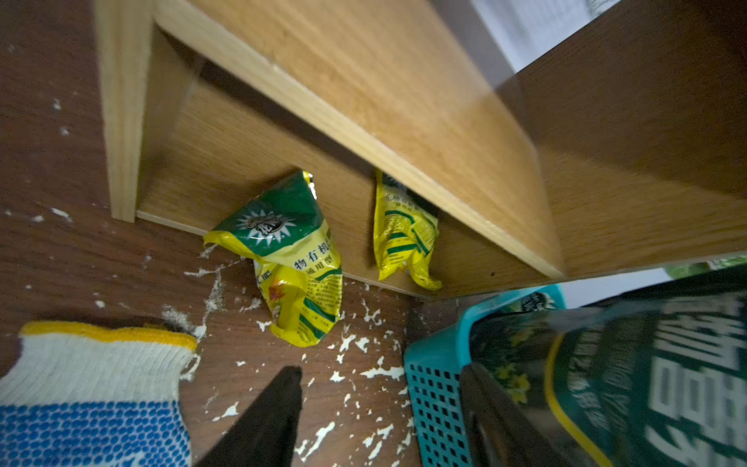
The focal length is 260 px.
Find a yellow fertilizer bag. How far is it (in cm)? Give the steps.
Location: (278, 232)
Endpoints: (251, 200), (339, 316)
Span in the image = √((339 - 251)² + (316 - 200)²) = 146 px
True span ≈ 9.8 cm
Distance = focal length × true span / span in the image = 260 × 9.8 / 146 = 17.5 cm
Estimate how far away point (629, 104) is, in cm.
23.2
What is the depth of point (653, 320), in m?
0.168
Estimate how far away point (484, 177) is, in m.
0.167
